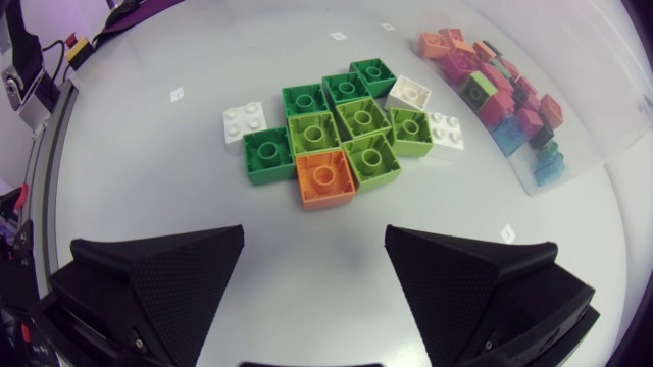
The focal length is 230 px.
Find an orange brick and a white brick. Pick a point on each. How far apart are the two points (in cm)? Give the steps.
Orange brick: pixel (325, 175), depth ≈ 14.8 cm
White brick: pixel (245, 121), depth ≈ 16.3 cm
Gap across the image ≈ 7.1 cm
Depth gap = 16.3 − 14.8 = 1.5 cm
Distance = √(gap across the image² + depth gap²) = √(7.1² + 1.5²) = 7.3 cm
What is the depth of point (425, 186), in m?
0.164
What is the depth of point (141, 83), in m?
0.217
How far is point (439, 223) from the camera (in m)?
0.151
